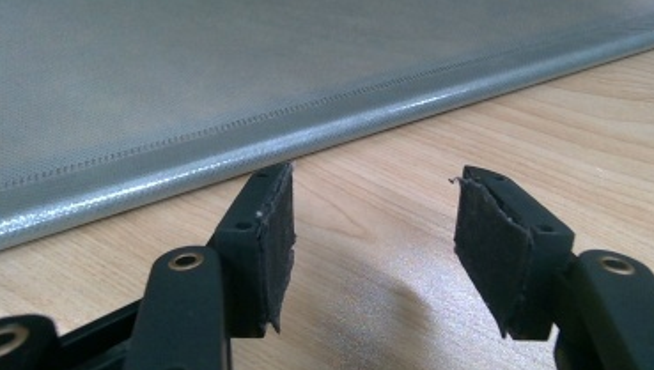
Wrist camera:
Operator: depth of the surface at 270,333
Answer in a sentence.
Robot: From the viewpoint of this photo, the surface at 270,333 is 11 centimetres away.
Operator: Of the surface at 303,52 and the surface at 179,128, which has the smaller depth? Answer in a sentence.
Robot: In this photo, of the surface at 303,52 and the surface at 179,128, the one closer to the camera is the surface at 179,128.
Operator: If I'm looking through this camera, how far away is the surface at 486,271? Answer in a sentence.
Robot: Along the camera's viewing axis, the surface at 486,271 is 8 centimetres out.
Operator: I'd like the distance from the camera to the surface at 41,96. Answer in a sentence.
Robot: In this image, the depth of the surface at 41,96 is roughly 16 centimetres.
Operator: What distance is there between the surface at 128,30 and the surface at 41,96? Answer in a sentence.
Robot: A straight line from the surface at 128,30 to the surface at 41,96 would be 5 centimetres long.
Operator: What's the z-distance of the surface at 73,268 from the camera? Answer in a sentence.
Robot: The surface at 73,268 lies at roughly 12 centimetres from the camera.
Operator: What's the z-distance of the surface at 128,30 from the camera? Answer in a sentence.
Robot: Relative to the camera, the surface at 128,30 sits at a depth of 19 centimetres.
